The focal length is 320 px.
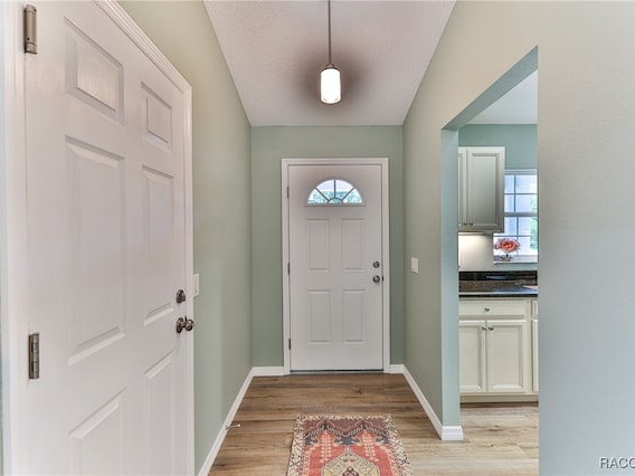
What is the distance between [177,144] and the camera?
144 centimetres

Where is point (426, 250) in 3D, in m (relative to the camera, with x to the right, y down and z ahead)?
(0.81, 0.09, 2.33)

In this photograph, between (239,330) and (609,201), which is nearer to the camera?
(609,201)

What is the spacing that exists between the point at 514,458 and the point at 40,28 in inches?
109

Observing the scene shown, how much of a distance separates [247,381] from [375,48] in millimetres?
2824

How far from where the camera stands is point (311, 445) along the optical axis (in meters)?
1.97

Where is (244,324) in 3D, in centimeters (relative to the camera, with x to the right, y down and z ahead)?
(-62, 74, 274)

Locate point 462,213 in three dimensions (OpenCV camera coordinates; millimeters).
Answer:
(1286, -213, 2798)

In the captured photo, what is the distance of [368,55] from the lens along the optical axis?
2.23 metres

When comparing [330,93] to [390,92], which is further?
[390,92]

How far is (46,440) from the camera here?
2.52 ft

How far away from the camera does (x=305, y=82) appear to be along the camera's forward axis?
2452 mm

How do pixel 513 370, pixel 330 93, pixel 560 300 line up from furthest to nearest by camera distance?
pixel 513 370 > pixel 330 93 > pixel 560 300

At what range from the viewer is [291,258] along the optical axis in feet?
9.95

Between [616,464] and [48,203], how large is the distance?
1.63m

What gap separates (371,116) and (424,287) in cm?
157

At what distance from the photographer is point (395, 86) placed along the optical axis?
2.49 metres

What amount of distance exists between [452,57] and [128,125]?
1.78 meters

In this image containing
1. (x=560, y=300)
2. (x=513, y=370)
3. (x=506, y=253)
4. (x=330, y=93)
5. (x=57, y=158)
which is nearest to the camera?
(x=57, y=158)

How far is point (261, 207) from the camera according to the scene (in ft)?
9.96

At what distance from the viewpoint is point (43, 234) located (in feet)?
2.50

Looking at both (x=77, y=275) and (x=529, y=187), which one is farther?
(x=529, y=187)

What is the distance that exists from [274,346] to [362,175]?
1827mm
